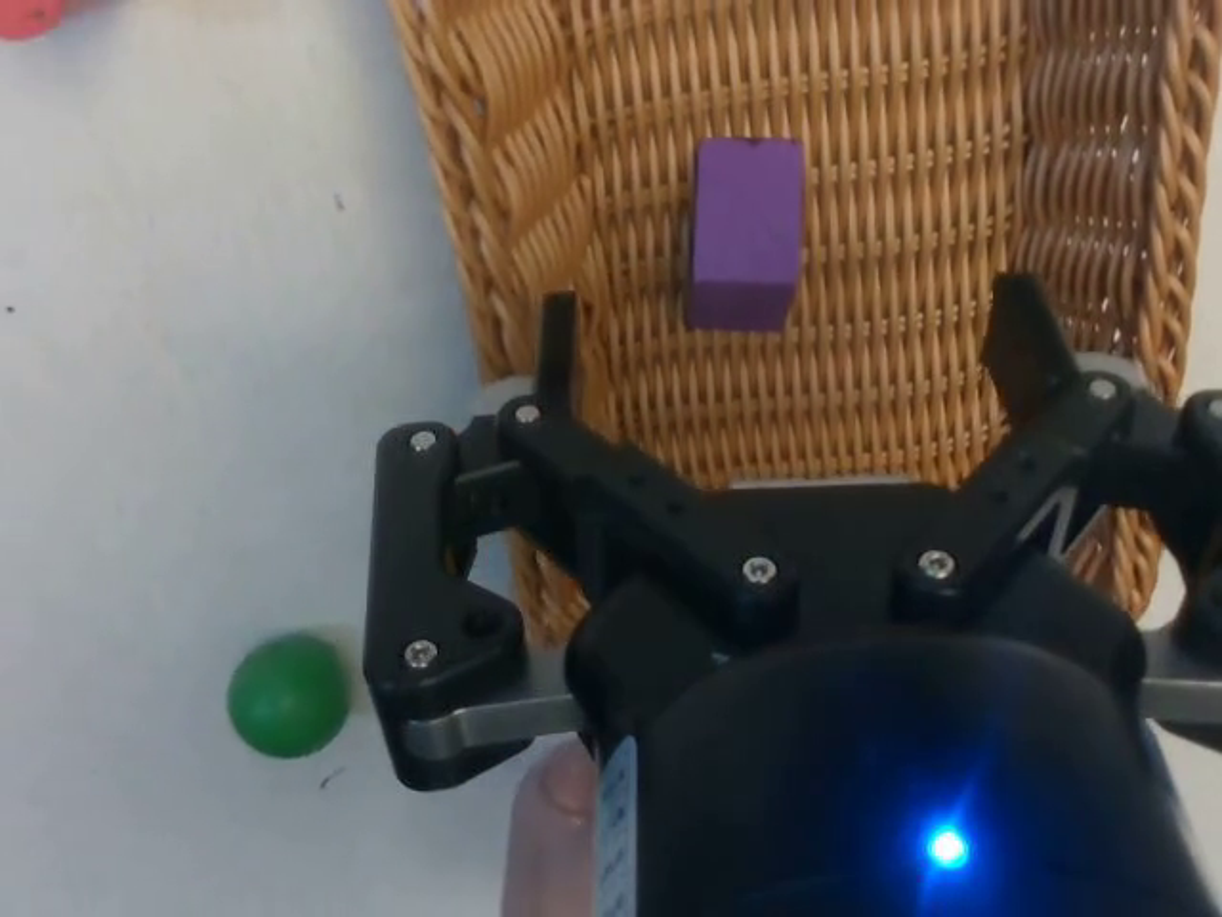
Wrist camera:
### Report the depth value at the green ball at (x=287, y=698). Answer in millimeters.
The camera is 417 millimeters from the green ball at (x=287, y=698).

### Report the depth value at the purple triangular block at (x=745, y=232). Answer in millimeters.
The camera is 322 millimeters from the purple triangular block at (x=745, y=232).

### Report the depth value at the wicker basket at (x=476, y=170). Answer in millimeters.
The camera is 288 millimeters from the wicker basket at (x=476, y=170).

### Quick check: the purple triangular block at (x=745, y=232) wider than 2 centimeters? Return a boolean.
true

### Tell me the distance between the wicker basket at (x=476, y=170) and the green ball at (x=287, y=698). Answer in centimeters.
It comes to 21.8 centimeters.

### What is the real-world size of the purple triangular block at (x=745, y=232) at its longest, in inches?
That's around 2.3 inches.

